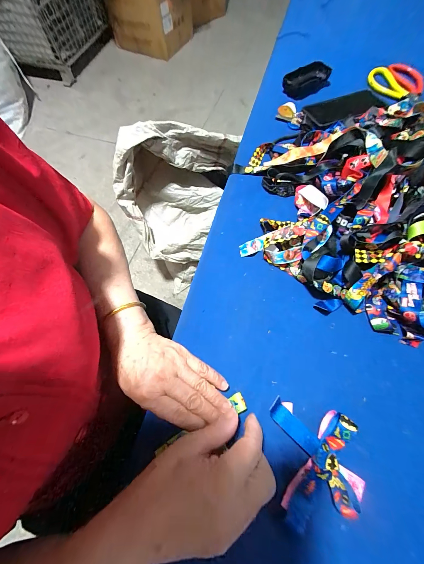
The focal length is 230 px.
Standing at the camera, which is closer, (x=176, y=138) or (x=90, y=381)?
(x=90, y=381)

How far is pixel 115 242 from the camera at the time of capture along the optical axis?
13.72 inches

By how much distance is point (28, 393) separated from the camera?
180 mm

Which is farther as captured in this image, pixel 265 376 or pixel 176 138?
pixel 176 138

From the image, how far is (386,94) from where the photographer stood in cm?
51.4

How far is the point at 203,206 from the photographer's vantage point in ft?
3.21

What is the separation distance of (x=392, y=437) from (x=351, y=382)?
0.233ft

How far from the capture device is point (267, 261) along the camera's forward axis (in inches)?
14.36

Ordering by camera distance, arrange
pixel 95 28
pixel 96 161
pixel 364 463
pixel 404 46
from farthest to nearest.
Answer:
pixel 95 28 > pixel 96 161 > pixel 404 46 > pixel 364 463

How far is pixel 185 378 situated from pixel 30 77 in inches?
109.31

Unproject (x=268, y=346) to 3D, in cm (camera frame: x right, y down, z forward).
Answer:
(7.7, 8.8, 31.7)

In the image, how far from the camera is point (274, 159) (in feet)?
1.45

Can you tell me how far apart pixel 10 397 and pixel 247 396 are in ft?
0.78

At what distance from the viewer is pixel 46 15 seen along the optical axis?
1566mm

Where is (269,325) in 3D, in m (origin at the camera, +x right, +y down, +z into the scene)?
(0.081, 0.061, 0.328)

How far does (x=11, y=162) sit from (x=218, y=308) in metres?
0.27

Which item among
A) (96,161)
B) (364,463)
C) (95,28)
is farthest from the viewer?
(95,28)

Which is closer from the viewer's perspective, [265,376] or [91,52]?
[265,376]

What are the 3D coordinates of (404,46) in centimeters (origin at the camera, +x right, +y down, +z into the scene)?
(76.2, -93.6, 92.0)

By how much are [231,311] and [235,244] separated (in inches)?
4.42

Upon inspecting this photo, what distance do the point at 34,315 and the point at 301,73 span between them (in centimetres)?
70.2

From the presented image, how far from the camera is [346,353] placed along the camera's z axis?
1.017 ft

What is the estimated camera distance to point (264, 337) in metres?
0.32
